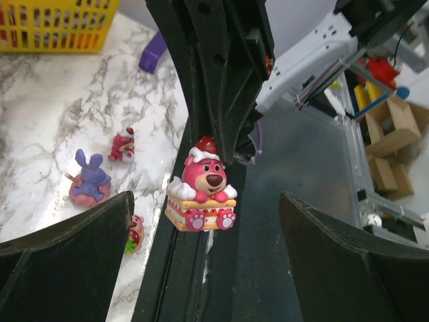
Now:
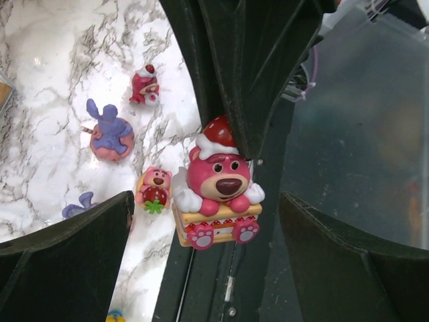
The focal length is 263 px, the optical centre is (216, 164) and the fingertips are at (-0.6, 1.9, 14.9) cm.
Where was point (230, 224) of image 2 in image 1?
[215, 213]
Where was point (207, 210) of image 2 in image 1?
[200, 198]
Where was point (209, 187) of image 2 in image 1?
[202, 180]
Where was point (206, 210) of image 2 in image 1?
[199, 198]
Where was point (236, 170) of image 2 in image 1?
[218, 171]
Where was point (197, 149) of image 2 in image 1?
[191, 157]
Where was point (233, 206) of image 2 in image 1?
[217, 198]
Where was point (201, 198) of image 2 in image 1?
[195, 190]
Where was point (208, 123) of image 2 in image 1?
[198, 139]
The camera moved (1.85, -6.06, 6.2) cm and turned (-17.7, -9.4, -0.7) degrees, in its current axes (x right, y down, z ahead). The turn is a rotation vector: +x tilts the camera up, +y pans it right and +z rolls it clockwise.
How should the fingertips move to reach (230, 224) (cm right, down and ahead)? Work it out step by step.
In image 1: (215, 213)
Lens distortion: small
Without the rotation = (215, 213) rotated by (17.7, 9.4, 0.7) degrees = (259, 131)
Parallax in y = 131 - 224 = -93 px
Pixels from centre = 131 - 164 = -33 px
Depth = (focal length * move down - pixels from centre * move ahead) / parallax = (263 * (-6.06) - (-33) * 6.2) / (-93) = (-1593.78 - (-204.6)) / (-93) = -1389.18 / (-93) = 14.9 cm
Right of the camera = (x - centre x) * depth / focal length = (230 - 216) * 14.9 / 263 = 0.8 cm
Down from the camera = (y - centre y) * depth / focal length = (224 - 164) * 14.9 / 263 = 3.4 cm
Offset = (right, down, depth) - fingertips = (0.8, 3.4, 14.9) - (-0.6, 1.9, 14.9) = (1.4, 1.5, 0.0) cm
Would closing now pinch that exact spot? yes
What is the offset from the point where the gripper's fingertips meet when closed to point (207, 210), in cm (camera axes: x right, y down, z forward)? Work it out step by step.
In image 1: (200, 198)
Lens distortion: small
Without the rotation = (200, 198) rotated by (17.7, 9.4, 0.7) degrees = (244, 116)
Parallax in y = 116 - 210 = -94 px
Pixels from centre = 116 - 164 = -48 px
Depth = (focal length * move down - pixels from centre * move ahead) / parallax = (263 * (-6.06) - (-48) * 6.2) / (-94) = (-1593.78 - (-297.6)) / (-94) = -1296.18 / (-94) = 13.8 cm
Right of the camera = (x - centre x) * depth / focal length = (207 - 216) * 13.8 / 263 = -0.5 cm
Down from the camera = (y - centre y) * depth / focal length = (210 - 164) * 13.8 / 263 = 2.4 cm
Offset = (right, down, depth) - fingertips = (-0.5, 2.4, 13.8) - (-0.6, 1.9, 14.9) = (0.1, 0.5, -1.1) cm
Would closing now pinch that exact spot? yes
